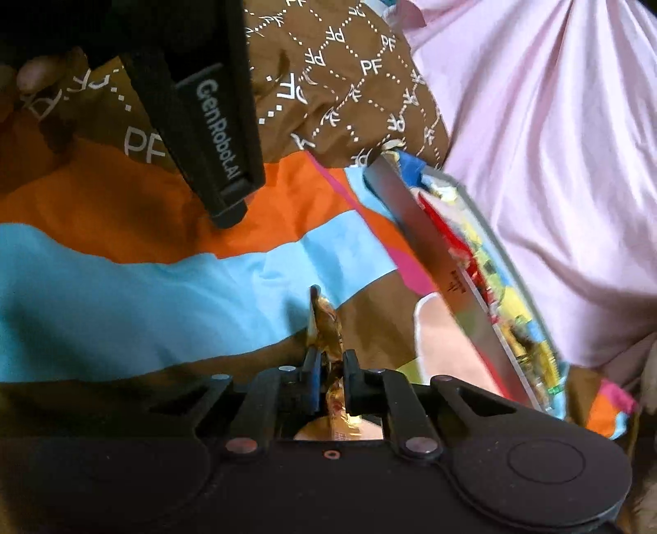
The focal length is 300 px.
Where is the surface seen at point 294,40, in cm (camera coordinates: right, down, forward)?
(-4.4, -28.3, 27.5)

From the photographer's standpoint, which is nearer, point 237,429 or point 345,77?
point 237,429

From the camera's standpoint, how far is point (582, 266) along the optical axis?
406mm

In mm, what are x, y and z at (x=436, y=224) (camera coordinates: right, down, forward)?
(98, -54, 273)

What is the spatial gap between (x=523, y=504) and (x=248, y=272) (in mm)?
178

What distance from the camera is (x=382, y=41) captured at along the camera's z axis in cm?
35.0

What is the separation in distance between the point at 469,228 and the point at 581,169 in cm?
27.1

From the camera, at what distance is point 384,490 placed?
4.4cm

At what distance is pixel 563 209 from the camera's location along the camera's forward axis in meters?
0.42

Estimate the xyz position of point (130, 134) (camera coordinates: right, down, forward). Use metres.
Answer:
(-0.120, -0.088, 0.138)

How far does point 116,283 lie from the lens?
0.11 meters

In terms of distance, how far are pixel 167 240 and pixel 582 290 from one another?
0.61m

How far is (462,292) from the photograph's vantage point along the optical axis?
0.903ft

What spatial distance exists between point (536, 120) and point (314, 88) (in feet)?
1.50

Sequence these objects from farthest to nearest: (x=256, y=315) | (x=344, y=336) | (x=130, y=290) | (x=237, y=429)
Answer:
(x=344, y=336) > (x=256, y=315) > (x=130, y=290) > (x=237, y=429)

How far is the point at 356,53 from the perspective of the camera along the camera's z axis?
339mm

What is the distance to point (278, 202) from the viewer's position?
0.24 metres

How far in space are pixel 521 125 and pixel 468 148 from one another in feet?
0.41

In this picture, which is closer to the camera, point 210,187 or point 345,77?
point 210,187

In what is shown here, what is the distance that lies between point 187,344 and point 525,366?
0.957 feet

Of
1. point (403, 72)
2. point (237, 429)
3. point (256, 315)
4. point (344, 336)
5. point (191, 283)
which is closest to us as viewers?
point (237, 429)

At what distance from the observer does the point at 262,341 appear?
0.17m

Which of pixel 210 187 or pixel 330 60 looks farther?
pixel 330 60
